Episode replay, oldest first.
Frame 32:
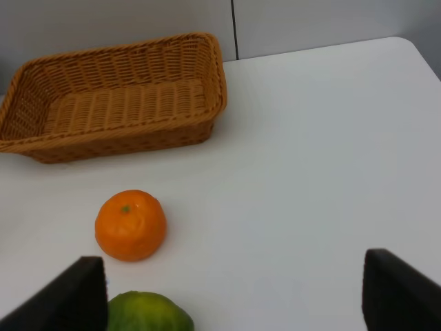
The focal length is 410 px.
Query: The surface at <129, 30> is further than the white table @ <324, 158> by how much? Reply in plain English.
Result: By about 14.1 centimetres.
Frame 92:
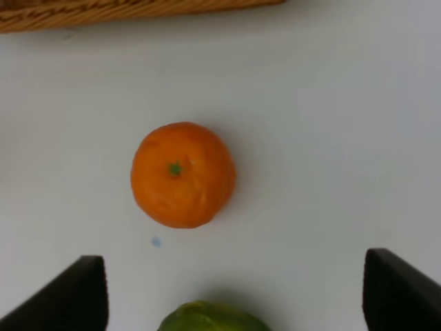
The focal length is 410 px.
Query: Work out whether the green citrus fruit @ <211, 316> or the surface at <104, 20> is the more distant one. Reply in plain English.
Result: The surface at <104, 20>, I'd say.
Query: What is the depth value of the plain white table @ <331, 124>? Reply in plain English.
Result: Approximately 34.3 centimetres.
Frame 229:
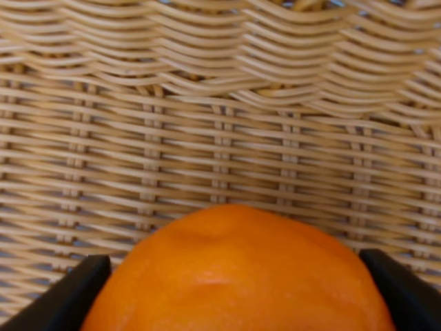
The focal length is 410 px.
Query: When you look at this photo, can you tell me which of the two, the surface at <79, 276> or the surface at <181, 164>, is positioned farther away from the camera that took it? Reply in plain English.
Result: The surface at <181, 164> lies farther out.
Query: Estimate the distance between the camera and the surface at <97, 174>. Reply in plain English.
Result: I'd say 17.2 centimetres.
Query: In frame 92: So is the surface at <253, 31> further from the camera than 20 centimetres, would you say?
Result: Yes.
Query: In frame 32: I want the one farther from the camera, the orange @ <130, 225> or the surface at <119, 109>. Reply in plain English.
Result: The surface at <119, 109>, it's more distant.
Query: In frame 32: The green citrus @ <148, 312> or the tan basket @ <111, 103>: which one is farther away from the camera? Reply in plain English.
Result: Looks like the tan basket.
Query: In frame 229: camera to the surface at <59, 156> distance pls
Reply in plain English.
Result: Depth: 17.1 centimetres.
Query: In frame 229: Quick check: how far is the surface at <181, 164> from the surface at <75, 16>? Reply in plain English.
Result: About 6.8 centimetres apart.
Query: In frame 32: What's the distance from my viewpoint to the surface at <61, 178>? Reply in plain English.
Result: Roughly 54.0 centimetres from the viewpoint.
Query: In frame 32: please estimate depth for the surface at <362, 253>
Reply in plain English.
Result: Approximately 41.7 centimetres.
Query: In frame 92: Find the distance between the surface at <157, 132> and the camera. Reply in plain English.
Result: 31.5 centimetres or so.
